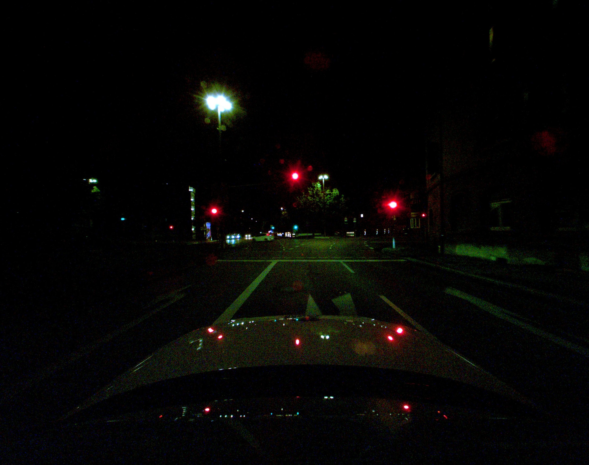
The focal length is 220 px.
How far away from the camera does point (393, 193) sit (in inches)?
651

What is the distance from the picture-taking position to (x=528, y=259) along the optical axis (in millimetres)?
7518

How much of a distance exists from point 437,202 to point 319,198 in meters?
36.7

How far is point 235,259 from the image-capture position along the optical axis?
1279 cm

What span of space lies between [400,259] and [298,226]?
184 feet

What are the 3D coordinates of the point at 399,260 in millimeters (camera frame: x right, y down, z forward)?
(4883, 1420, 10697)

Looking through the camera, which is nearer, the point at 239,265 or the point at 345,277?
the point at 345,277

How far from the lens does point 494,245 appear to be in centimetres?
874

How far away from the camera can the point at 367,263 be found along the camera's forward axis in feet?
33.0

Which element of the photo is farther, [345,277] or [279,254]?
[279,254]

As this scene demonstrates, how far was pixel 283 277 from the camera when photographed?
7.44 meters

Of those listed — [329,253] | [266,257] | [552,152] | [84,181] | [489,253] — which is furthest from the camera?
[84,181]

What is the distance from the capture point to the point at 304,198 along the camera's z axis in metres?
48.5

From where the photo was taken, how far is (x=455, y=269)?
7.63 metres

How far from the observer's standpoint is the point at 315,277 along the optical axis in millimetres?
7297

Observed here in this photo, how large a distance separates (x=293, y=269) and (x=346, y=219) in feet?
127

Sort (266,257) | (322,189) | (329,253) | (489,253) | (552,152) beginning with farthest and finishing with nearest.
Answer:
(322,189) > (329,253) > (266,257) > (489,253) > (552,152)

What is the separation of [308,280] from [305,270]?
159 centimetres

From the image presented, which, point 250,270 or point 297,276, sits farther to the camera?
point 250,270

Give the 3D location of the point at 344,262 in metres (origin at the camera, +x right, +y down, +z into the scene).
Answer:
(2.21, 1.48, 10.55)

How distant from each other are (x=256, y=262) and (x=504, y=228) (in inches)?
417

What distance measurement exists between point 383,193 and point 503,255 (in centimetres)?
895

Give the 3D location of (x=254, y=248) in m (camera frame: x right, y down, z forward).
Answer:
(-4.23, 1.65, 21.29)
